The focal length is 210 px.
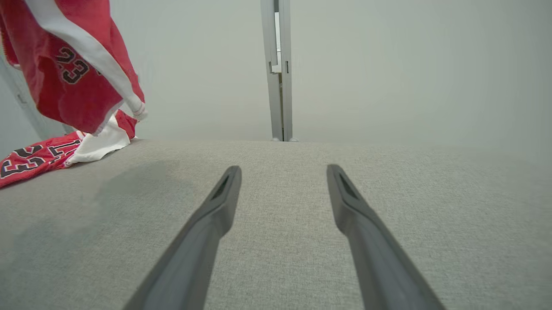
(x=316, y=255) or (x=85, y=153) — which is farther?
(x=85, y=153)

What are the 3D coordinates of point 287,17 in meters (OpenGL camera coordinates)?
(0.032, 0.392, -0.602)

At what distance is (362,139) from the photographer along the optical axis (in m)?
0.728

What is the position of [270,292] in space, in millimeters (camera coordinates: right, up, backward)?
(-6, -124, -188)

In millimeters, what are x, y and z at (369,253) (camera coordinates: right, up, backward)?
(29, -31, -65)

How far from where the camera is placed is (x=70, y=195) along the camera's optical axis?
1.082ft

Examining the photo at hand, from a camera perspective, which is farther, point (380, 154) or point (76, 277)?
point (380, 154)

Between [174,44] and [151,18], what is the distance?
0.339 feet

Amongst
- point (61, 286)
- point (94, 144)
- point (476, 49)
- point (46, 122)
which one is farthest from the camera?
point (46, 122)

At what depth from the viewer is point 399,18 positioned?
1.805 feet

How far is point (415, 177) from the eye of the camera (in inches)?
12.62

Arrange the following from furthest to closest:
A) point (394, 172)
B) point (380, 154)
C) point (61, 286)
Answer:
point (380, 154)
point (394, 172)
point (61, 286)

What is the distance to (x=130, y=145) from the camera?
50.3 centimetres

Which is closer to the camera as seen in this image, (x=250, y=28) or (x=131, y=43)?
(x=250, y=28)

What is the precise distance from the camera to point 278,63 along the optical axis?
0.669m

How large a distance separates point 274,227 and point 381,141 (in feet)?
1.978

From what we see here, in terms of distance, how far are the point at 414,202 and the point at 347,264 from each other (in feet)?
0.441

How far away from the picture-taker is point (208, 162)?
1.274 feet

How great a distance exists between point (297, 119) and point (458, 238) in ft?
1.888

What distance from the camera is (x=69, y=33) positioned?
17.1 cm

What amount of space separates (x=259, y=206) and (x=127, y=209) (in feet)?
0.609

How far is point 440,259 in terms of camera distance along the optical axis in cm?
20.4

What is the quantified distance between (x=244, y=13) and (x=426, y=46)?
1.703 feet
